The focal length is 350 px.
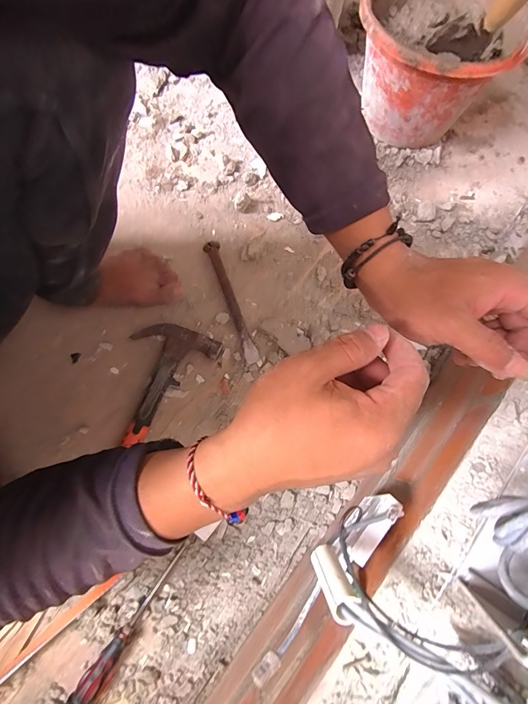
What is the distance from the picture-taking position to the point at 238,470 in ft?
0.597

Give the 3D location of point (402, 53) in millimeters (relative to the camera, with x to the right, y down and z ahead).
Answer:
(183, -395, 458)

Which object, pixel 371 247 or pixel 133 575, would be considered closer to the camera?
pixel 371 247

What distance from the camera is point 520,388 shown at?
324 mm

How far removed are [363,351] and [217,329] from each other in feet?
1.198

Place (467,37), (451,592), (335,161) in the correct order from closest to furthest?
(335,161)
(451,592)
(467,37)

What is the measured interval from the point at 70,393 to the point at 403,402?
0.498 metres

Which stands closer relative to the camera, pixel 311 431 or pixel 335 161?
pixel 311 431

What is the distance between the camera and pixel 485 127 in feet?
2.094

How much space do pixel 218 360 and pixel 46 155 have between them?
0.338 m

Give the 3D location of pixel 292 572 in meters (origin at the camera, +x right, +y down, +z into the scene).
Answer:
(0.038, 0.295, 0.463)

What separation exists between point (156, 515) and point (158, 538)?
0.051 feet

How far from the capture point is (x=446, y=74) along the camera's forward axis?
0.461 metres

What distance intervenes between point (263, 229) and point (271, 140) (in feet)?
1.110

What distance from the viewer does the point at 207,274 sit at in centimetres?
56.2

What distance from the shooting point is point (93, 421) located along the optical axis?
1.656 ft

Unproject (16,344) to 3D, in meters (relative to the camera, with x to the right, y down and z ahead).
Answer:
(-0.386, -0.012, 0.539)

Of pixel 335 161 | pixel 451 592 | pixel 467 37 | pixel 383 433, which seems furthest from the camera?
pixel 467 37

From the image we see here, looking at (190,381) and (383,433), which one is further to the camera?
(190,381)

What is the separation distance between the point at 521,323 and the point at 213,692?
53.6cm

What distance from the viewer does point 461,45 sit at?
458 millimetres

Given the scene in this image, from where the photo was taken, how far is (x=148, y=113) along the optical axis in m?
0.635

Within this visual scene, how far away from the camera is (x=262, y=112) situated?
9.52 inches
